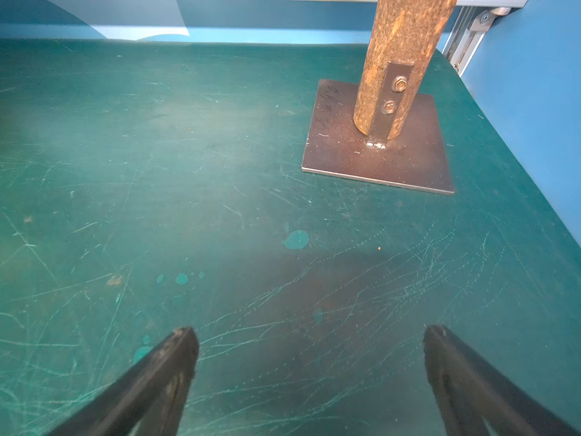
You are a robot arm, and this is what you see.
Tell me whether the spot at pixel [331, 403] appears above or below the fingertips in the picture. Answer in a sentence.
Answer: The spot at pixel [331, 403] appears below the fingertips in the picture.
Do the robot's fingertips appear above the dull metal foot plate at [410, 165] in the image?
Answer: No.
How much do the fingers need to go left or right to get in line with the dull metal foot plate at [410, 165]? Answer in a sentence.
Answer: The left-right offset of the dull metal foot plate at [410, 165] with respect to the end effector is 0.105 m to the right.
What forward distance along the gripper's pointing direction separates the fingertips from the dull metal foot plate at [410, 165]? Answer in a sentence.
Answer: The fingertips would draw level with the dull metal foot plate at [410, 165] after a forward move of 0.176 m.
